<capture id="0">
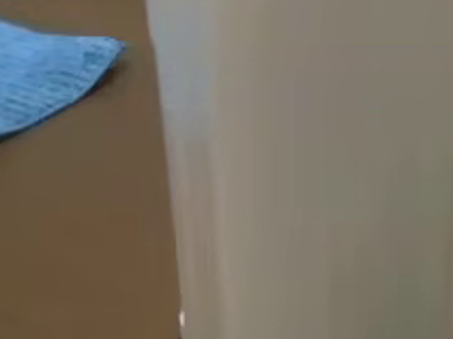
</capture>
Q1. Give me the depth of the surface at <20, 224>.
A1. 35.7cm

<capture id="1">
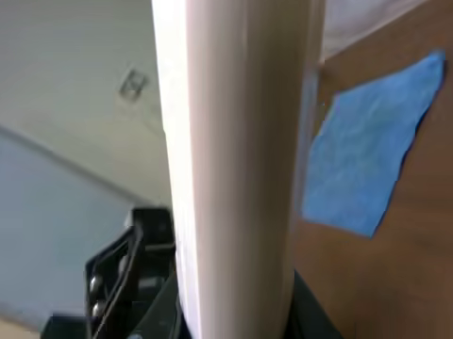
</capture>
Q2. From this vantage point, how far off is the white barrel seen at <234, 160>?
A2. 5.5cm

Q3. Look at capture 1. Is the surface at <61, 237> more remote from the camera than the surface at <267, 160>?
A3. yes

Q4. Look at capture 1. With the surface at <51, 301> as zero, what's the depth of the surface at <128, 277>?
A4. -82.1cm

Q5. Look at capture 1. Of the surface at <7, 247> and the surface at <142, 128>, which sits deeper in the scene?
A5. the surface at <142, 128>

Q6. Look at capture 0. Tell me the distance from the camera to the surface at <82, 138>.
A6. 41.8cm

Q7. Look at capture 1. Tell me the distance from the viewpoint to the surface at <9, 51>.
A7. 146.9cm

